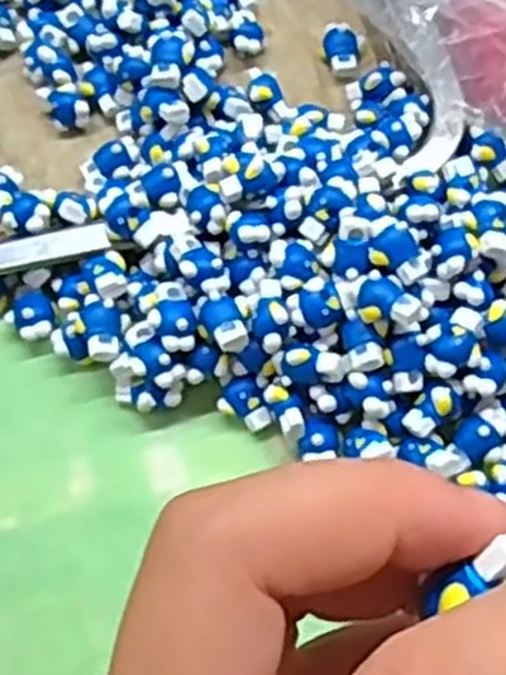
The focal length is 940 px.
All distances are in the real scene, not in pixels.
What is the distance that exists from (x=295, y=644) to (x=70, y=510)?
168mm

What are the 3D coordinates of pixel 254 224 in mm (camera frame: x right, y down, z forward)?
(1, -37, 303)

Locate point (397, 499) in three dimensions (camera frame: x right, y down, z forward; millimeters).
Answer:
(20, 22, 131)

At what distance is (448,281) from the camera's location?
11.80 inches

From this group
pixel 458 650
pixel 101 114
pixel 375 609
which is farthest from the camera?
pixel 101 114

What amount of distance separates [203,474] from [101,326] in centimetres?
5.8

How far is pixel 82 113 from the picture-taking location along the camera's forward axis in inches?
13.70

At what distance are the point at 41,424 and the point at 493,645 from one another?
0.219 meters

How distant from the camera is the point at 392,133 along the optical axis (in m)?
0.323

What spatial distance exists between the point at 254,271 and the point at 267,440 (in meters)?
0.055

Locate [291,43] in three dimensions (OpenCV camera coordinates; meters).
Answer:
(0.015, -0.118, 0.371)

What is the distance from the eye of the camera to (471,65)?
32.8 cm

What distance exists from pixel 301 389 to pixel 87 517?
0.258 ft

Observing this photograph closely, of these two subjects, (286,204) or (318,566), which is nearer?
(318,566)

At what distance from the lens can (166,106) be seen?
1.075 feet

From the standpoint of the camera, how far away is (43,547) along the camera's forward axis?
298 mm

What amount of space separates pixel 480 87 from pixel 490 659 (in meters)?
0.254

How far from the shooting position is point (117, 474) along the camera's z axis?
1.006 ft

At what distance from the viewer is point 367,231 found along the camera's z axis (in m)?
0.292

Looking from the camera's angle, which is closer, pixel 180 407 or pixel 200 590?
pixel 200 590

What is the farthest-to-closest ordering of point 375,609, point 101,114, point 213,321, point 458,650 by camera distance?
point 101,114
point 213,321
point 375,609
point 458,650

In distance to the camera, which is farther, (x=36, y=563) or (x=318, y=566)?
(x=36, y=563)

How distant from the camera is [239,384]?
0.304 metres
